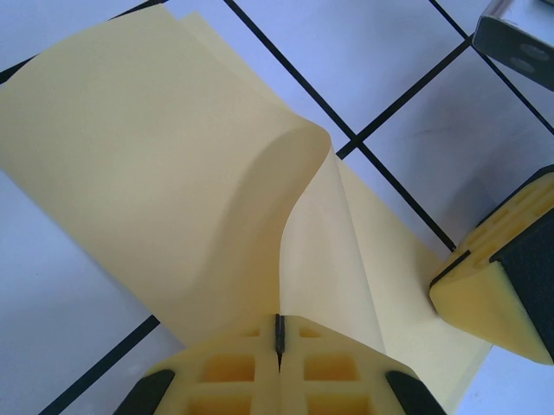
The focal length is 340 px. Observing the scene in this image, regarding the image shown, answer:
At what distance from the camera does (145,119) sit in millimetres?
130

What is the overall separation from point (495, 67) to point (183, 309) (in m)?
0.200

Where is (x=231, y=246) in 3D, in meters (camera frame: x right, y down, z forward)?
(-0.016, 0.014, 0.125)

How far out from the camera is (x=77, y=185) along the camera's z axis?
4.64 inches

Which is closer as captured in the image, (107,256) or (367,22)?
(107,256)

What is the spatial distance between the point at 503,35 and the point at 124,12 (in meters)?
0.142

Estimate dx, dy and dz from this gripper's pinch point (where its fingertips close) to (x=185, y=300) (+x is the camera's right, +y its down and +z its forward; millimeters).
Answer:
(-32, -3, 24)

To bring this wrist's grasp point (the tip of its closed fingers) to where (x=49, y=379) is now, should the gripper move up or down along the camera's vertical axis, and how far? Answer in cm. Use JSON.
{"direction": "down", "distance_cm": 1.7}

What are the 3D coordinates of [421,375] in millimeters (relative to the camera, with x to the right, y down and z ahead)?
(56, 64, 132)

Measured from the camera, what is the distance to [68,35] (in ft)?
0.427

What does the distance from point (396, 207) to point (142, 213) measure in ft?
0.338

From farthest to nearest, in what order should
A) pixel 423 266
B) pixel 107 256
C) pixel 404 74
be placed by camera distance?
pixel 404 74 > pixel 423 266 > pixel 107 256

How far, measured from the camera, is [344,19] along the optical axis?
6.57 inches

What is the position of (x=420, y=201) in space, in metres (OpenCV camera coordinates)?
(0.064, -0.004, 0.151)

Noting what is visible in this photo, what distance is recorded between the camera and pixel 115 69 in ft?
0.431

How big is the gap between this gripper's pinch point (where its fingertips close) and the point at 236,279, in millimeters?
34

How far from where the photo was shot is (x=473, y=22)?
190 mm

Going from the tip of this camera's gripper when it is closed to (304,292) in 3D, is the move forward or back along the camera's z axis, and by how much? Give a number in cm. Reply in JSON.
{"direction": "forward", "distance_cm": 2.6}

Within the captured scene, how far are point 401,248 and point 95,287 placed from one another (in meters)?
0.116

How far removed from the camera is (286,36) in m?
0.156

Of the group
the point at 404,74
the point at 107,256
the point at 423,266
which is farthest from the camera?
the point at 404,74

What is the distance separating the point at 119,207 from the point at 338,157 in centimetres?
8.9

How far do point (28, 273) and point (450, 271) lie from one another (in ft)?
0.488

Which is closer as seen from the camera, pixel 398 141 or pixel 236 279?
pixel 236 279

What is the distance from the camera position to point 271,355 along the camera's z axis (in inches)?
2.71

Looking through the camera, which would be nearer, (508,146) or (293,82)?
(293,82)

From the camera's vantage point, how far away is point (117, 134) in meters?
0.126
